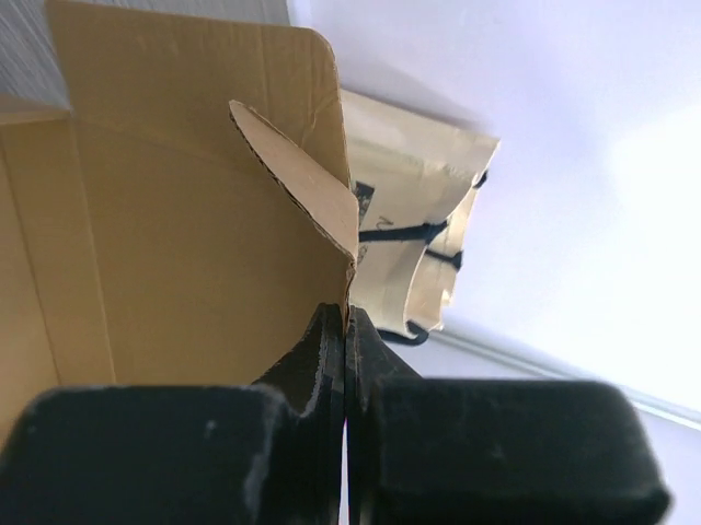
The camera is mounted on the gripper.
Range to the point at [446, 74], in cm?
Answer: approximately 51.3 cm
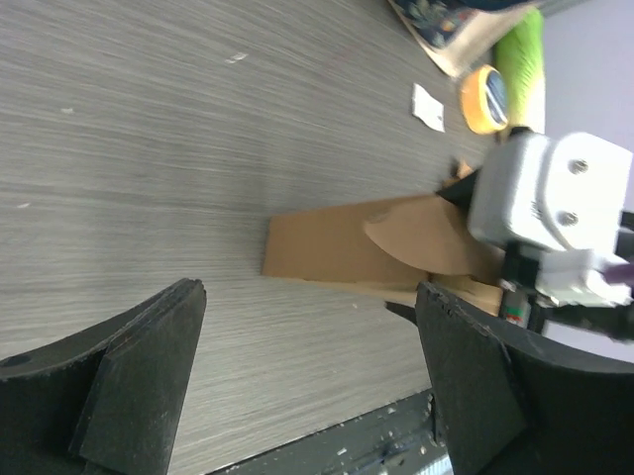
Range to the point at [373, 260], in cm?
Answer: approximately 25.8 cm
